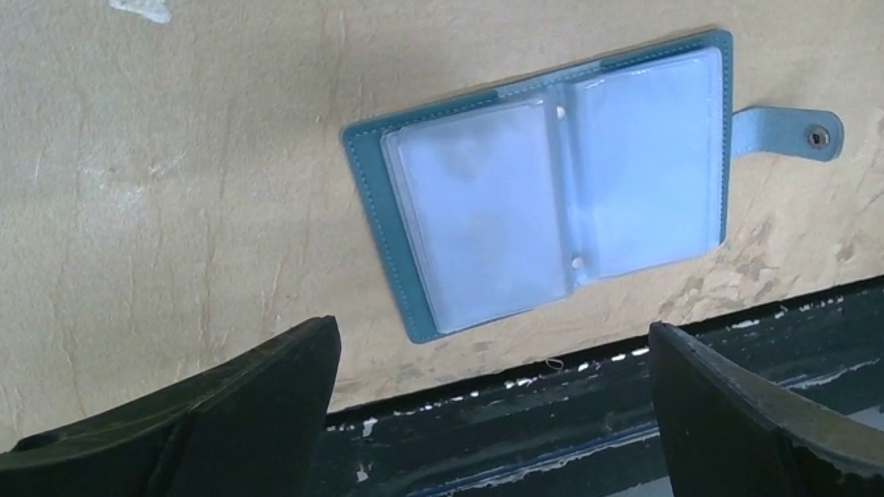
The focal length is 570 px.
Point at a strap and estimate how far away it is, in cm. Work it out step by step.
Pixel: (801, 133)
Endpoints: (786, 154), (788, 108)
Span in pixels = √((788 - 786)² + (154 - 108)²) = 46 px
True span ≈ 2.0 cm
Distance from the camera = focal length × true span / span in pixels = 570 × 2.0 / 46 = 24.8 cm
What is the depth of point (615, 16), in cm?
21.3
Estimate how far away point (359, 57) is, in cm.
19.0
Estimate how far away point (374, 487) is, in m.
0.285
